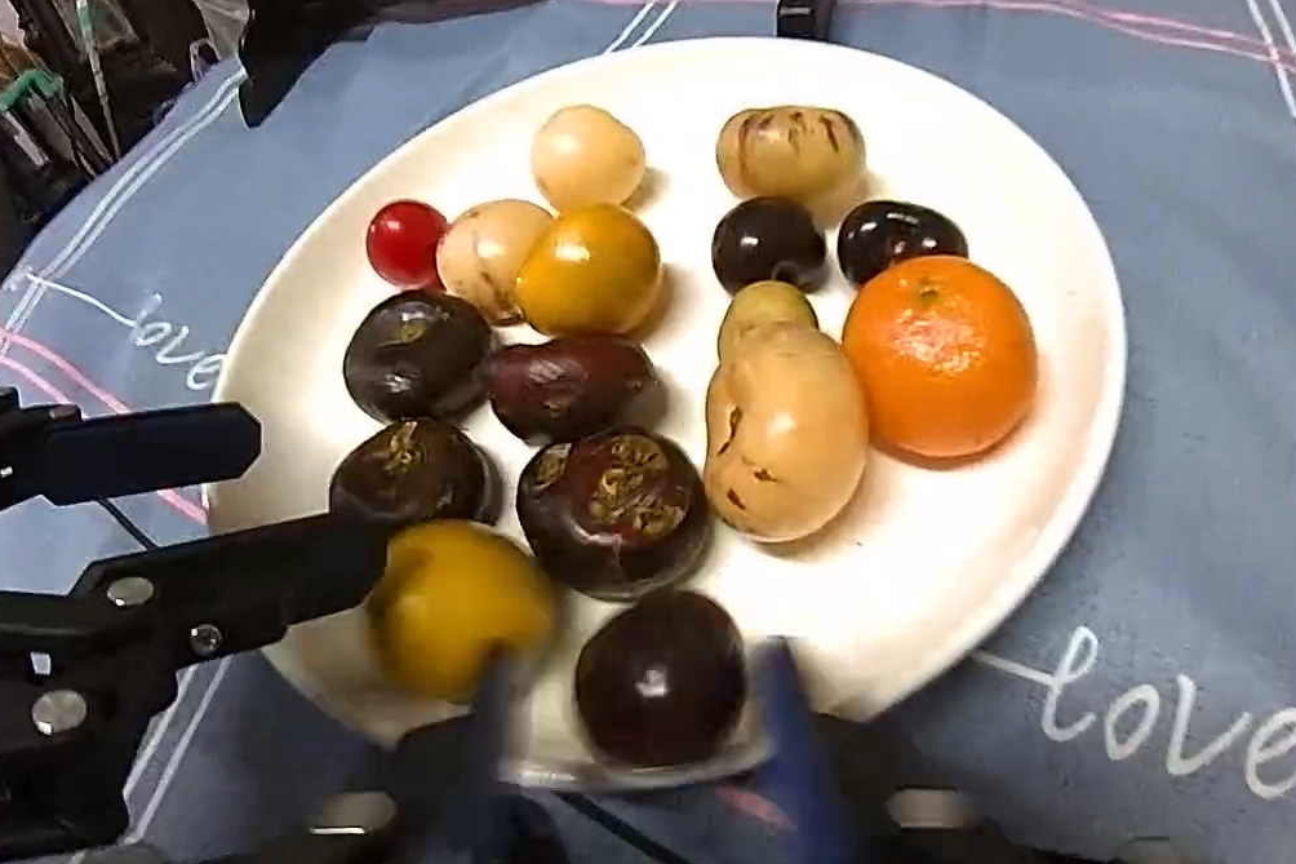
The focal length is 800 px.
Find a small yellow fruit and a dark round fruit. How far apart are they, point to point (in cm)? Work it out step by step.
Small yellow fruit: pixel (456, 593), depth: about 14.8 cm
Dark round fruit: pixel (764, 236), depth: about 20.9 cm
Offset across the image: about 11.0 cm
Depth offset = 20.9 - 14.8 = 6.1 cm
Total distance = sqrt(offset across the image^2 + depth offset^2) = sqrt(11.0^2 + 6.1^2) = 12.6 cm
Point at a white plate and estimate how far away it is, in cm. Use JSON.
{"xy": [928, 557], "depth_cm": 16.3}
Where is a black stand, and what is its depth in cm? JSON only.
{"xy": [305, 4], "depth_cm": 42.9}
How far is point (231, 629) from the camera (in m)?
0.108
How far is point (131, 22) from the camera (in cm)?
114.5
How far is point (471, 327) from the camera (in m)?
0.221
